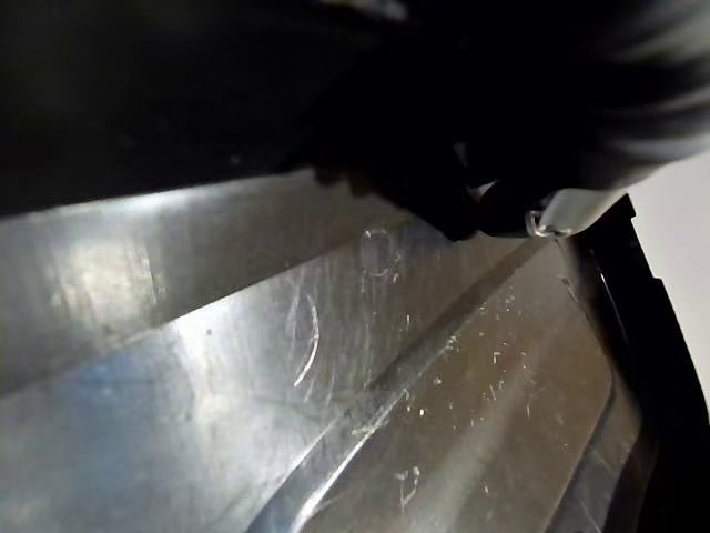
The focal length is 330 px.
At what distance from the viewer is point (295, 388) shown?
6.0 centimetres

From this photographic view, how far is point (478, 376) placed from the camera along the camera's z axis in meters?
0.097

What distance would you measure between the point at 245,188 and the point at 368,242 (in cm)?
3.3

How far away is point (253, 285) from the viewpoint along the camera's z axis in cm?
5.8

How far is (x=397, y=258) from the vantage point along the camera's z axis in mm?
89

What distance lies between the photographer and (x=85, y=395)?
43mm

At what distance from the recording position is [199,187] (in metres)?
0.057

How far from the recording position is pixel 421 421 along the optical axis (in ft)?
0.263

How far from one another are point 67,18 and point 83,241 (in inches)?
1.01

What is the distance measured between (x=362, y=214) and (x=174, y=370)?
0.054 metres

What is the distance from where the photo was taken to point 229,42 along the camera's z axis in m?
0.048

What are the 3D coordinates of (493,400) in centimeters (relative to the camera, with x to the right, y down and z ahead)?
(3.8, 3.7, 9.9)

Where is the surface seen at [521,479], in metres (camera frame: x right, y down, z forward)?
(0.052, 0.067, 0.111)

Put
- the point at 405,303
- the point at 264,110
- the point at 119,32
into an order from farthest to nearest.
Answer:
the point at 405,303, the point at 264,110, the point at 119,32

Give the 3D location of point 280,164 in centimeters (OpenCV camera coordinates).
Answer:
(-1.7, -2.2, 6.7)

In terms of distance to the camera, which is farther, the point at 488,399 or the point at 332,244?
the point at 488,399

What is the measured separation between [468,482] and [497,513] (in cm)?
2.9

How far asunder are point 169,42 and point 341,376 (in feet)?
0.193

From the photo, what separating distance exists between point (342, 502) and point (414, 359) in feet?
0.110

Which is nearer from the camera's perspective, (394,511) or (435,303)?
(394,511)

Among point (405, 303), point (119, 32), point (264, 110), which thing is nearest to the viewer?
point (119, 32)

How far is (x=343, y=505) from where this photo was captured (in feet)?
0.215
